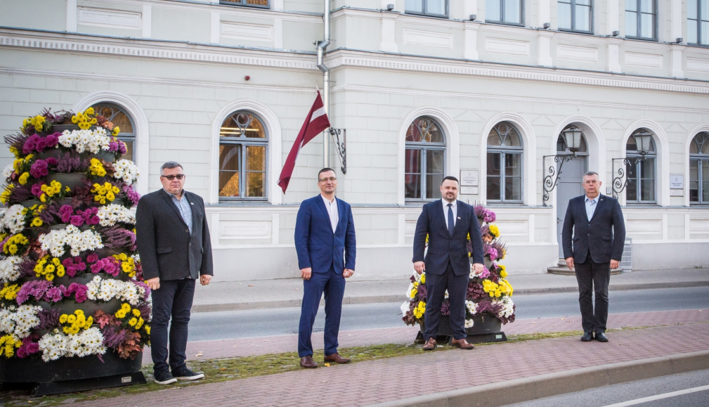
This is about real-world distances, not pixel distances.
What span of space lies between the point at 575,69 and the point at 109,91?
11.5 metres

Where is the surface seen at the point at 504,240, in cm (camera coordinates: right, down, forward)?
(361, 89, 1894)

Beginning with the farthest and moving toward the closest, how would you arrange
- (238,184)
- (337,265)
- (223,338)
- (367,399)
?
(238,184) > (223,338) > (337,265) > (367,399)

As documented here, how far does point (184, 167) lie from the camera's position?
55.6 ft

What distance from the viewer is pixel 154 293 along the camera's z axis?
6902 mm

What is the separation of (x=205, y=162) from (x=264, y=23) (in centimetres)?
344

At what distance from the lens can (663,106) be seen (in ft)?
70.8

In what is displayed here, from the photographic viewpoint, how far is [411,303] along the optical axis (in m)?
9.08

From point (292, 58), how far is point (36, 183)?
11651mm

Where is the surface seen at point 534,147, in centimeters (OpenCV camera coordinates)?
(455, -141, 1984)

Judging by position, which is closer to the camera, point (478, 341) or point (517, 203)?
point (478, 341)

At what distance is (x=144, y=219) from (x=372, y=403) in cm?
252

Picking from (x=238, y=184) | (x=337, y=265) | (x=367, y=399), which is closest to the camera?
(x=367, y=399)

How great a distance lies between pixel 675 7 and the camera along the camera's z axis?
2175 centimetres

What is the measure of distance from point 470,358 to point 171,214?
327 centimetres

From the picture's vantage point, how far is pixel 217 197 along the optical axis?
17.2 meters

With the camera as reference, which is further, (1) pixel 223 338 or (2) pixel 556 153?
(2) pixel 556 153

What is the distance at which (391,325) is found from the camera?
11516 millimetres

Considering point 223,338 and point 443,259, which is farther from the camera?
point 223,338

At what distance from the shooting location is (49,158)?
6809mm

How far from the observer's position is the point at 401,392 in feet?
20.9

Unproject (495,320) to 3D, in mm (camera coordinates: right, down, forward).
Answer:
(1629, 1356, 9094)

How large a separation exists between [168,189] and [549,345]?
4.49 m
